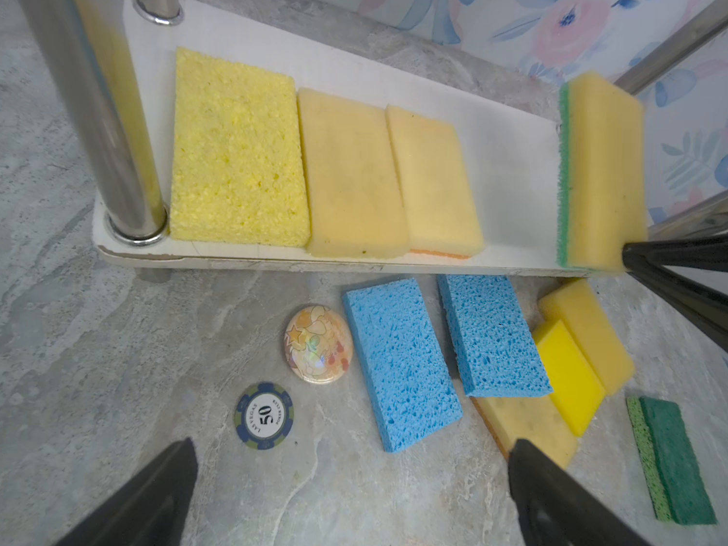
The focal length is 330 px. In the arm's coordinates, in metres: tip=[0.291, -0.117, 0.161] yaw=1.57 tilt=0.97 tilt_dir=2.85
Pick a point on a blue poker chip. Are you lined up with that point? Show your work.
Blue poker chip: at (264, 415)
Going straight down, the gripper lands at: (262, 448)
Error right in the image ≈ -0.001 m
Error up in the image ≈ 0.019 m
Image right, in the arm's axes = (cos(yaw), sin(yaw)) = (cos(1.57), sin(1.57)) = (0.001, 1.000)
Image up, in the arm's axes = (-sin(yaw), cos(yaw)) = (-1.000, 0.001)
Move = error right × image right + error up × image up = -0.001 × (0.001, 1.000) + 0.019 × (-1.000, 0.001) = (-0.019, -0.001) m
Target = tip + move = (0.291, -0.117) + (-0.019, -0.001) = (0.272, -0.118) m
Length of the move = √((-0.019)² + (-0.001)²) = 0.019 m
Lined up (within 0.02 m)? 0.019 < 0.02, so yes
